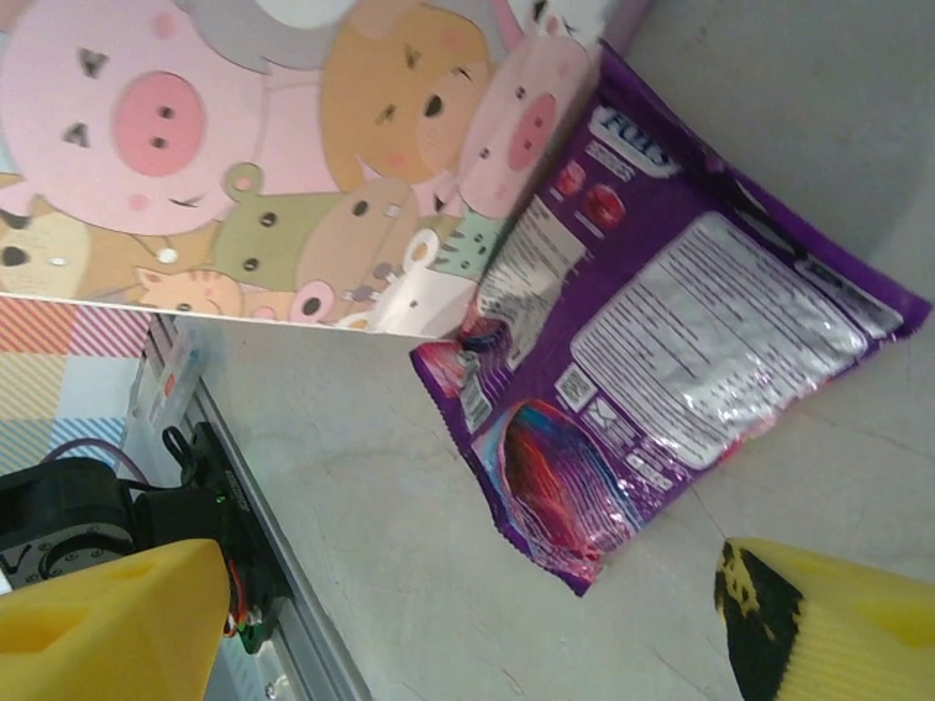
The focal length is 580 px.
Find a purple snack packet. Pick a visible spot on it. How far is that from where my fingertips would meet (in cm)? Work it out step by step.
Where the fingertips would meet: at (469, 568), depth ≈ 9.3 cm
Purple snack packet: at (658, 307), depth ≈ 17.5 cm
Ahead = object depth - fingertip depth = 17.5 - 9.3 = 8.2 cm
Right of the fingertips ≈ 5.9 cm
Down from the fingertips ≈ -4.9 cm
Total distance = √(ahead² + right² + down²) = √(8.2² + 5.9² + (-4.9)²) = 11.2 cm
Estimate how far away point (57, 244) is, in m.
0.151
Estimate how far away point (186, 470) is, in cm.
50.3
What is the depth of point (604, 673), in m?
0.216
